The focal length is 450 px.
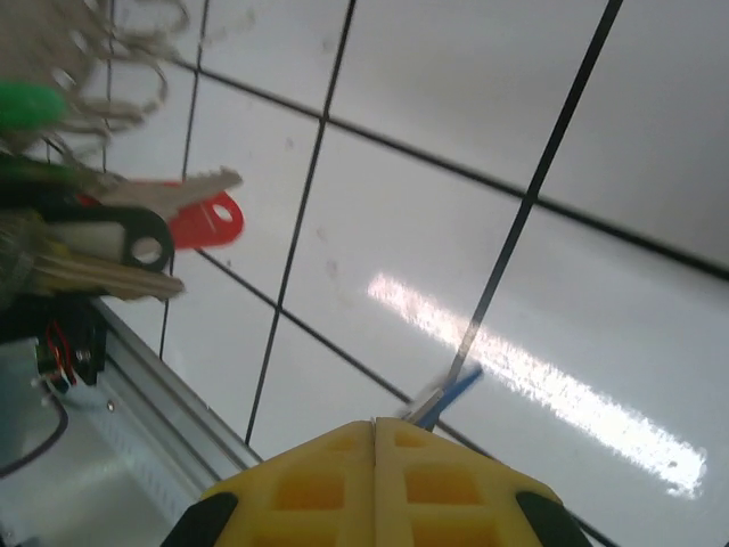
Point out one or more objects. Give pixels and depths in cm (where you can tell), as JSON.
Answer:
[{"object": "black tag", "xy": [114, 237], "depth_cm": 10.7}, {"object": "green tag", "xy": [29, 103]}, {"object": "blue key", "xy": [444, 397], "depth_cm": 18.8}, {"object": "red tag", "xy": [211, 219]}]

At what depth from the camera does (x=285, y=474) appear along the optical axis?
0.070 m

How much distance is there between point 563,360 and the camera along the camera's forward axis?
0.514 feet

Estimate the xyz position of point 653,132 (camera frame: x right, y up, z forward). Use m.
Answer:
(0.085, 0.043, 0.131)

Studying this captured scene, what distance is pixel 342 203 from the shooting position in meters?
0.204

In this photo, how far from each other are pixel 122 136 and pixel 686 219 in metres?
0.327

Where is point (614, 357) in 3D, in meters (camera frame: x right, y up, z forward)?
(0.082, -0.026, 0.147)

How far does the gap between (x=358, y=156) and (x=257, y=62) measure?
7.9cm

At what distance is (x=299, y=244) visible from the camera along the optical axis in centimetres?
22.4

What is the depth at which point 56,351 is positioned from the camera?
1.335ft

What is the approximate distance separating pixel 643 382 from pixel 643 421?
13mm

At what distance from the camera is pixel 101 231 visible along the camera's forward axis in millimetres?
105

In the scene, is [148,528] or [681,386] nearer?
[681,386]

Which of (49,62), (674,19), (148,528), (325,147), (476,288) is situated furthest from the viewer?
(148,528)

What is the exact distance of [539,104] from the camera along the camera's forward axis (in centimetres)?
14.9

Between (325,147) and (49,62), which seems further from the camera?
(49,62)

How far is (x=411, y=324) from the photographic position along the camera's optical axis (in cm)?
19.2
